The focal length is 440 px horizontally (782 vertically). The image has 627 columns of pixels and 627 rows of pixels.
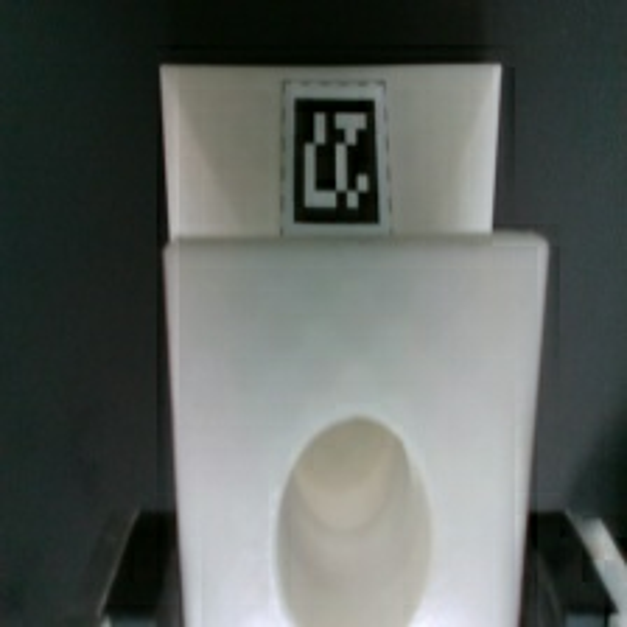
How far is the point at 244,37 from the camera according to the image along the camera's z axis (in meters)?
0.120

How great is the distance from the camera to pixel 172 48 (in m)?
0.120

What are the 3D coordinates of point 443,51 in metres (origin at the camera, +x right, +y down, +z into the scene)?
(0.035, -0.040, 0.122)

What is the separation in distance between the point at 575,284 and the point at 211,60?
0.113 metres

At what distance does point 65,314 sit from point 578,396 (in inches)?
6.18

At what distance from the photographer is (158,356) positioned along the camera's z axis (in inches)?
5.26

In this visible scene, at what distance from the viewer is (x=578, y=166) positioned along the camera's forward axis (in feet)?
0.422

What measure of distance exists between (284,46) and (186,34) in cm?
2.6

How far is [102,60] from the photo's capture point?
12.0 cm

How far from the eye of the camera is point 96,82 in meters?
0.121

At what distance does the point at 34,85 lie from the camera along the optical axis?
0.397 feet

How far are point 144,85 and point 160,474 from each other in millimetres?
66

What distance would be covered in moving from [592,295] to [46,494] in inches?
6.78

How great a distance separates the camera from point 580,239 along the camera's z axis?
5.20 inches

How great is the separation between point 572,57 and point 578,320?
44mm

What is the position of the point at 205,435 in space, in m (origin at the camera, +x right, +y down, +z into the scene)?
(-0.016, 0.010, 0.065)

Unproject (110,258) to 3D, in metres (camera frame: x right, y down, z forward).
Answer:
(-0.060, -0.008, 0.129)

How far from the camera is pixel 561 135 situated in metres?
0.127
